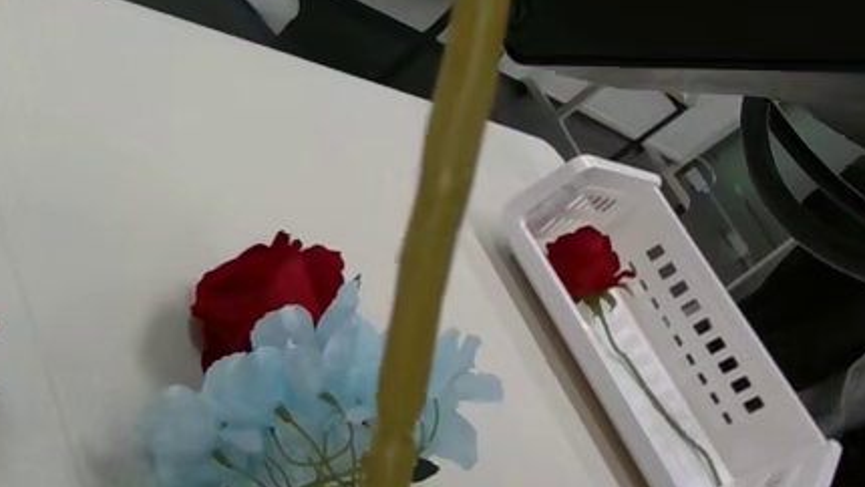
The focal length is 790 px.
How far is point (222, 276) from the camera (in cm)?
40.8
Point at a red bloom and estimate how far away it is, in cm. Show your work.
Pixel: (228, 304)
Opposite edges: (198, 319), (340, 258)
Apparent size = √((340 − 198)² + (319 − 258)²) = 155 px
True size ≈ 8.3 cm
Depth = focal length × true size ÷ apparent size = 790 × 8.3 ÷ 155 = 42.3 cm
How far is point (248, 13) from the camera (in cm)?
239.6
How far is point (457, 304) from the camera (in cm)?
65.5
